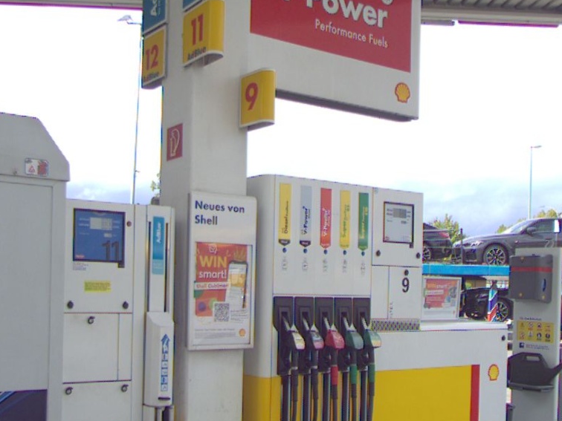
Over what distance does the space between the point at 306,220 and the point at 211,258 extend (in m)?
0.74

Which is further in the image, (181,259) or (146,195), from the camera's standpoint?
(146,195)

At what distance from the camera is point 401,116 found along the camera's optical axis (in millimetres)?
5478

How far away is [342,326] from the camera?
476 centimetres

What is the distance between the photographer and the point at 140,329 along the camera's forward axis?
154 inches

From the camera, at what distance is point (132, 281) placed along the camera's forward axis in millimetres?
3898

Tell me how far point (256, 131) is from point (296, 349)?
1272 millimetres

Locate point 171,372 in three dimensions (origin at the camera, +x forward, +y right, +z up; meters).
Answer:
(4.20, -0.65, -0.91)

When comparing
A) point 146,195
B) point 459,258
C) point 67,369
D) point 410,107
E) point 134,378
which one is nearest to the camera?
point 67,369

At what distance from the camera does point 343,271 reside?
4.83 meters

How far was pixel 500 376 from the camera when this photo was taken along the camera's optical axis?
632 cm

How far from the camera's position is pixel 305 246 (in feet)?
15.2

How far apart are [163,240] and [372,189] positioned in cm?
156

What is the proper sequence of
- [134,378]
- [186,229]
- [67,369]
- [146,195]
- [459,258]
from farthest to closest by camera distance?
[459,258]
[146,195]
[186,229]
[134,378]
[67,369]

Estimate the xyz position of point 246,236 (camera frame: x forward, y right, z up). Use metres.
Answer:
(4.42, -0.21, -0.15)

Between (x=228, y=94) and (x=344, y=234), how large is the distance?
1.18m

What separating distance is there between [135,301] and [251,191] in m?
1.02

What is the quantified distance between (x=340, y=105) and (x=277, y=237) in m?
1.25

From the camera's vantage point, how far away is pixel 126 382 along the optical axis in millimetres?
3845

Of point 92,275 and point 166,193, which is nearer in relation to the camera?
point 92,275

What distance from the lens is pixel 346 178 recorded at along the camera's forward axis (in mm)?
4851

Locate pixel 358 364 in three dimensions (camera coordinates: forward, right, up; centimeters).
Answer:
(476, 50, -97)

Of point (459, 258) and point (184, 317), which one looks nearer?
point (184, 317)
